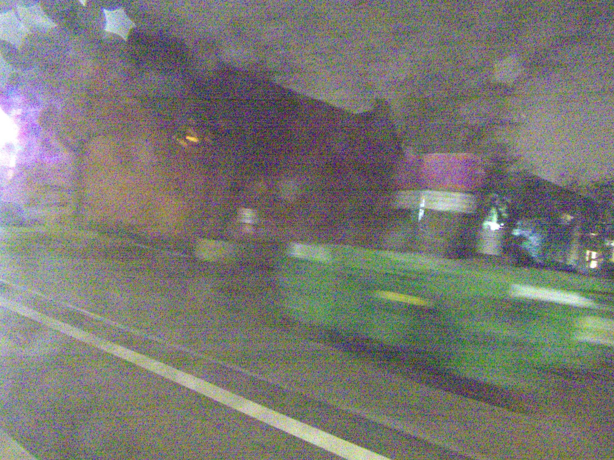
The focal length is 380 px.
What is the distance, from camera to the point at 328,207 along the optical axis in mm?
32961

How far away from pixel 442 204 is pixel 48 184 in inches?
919

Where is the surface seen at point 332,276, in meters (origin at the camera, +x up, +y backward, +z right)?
(-0.64, -5.38, 0.35)

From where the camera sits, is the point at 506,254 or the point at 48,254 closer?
the point at 48,254

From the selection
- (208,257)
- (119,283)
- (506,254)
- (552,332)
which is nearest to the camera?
(552,332)

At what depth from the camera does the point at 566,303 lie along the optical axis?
462 centimetres

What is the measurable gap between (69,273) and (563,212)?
60.0 metres

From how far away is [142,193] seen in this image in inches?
970

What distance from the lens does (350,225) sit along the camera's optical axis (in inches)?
1351

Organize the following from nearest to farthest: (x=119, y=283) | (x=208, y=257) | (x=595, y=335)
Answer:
(x=595, y=335)
(x=119, y=283)
(x=208, y=257)

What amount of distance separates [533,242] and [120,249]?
53.0 m

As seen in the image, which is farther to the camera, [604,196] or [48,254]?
[604,196]

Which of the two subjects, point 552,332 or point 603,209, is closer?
point 552,332

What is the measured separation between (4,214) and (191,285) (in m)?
10.3

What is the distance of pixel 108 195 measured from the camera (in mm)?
23537

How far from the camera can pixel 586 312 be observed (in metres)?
5.41

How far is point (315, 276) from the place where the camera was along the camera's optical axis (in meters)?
5.44

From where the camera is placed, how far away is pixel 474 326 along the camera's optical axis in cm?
400

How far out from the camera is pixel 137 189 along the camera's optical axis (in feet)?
80.2

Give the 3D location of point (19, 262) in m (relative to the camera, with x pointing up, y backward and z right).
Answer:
(-0.88, -10.32, -7.97)

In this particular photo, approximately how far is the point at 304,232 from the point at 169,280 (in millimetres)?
21739

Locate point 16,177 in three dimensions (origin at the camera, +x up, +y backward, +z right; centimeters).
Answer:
(287, -2146, -1664)

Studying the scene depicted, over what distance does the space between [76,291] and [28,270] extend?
295cm
